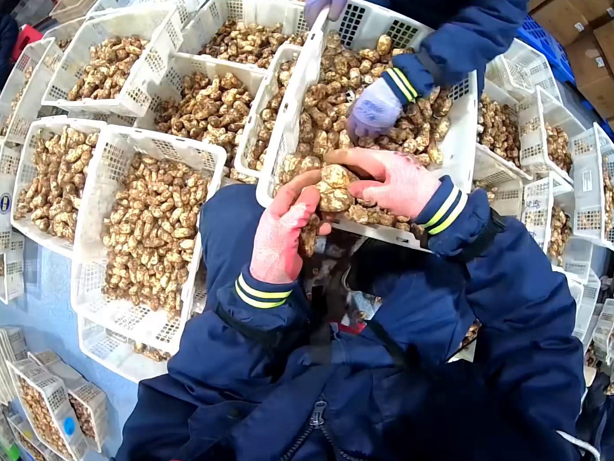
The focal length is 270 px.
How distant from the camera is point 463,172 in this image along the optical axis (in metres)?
0.429

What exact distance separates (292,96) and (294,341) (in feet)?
1.289

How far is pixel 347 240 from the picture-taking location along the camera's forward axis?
0.894 metres

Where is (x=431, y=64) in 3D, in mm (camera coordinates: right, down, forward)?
(201, -279, 351)

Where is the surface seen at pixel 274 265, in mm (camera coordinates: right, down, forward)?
(-36, 38, 290)

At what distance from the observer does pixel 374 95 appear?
426 millimetres

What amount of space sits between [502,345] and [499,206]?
887 mm

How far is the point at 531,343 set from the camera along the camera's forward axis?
207mm

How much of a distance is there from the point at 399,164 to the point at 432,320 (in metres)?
0.316

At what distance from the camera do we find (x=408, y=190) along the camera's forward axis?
0.262 metres

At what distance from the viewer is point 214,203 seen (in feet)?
1.340

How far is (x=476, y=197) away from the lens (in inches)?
9.45

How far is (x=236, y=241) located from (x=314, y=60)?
35.6 cm

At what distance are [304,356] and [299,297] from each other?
0.130 m

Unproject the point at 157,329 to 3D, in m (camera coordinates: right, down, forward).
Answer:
(-0.375, 0.239, 0.559)

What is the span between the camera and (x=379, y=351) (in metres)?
0.359

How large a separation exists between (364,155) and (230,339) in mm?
251

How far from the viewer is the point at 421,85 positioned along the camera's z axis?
1.226ft
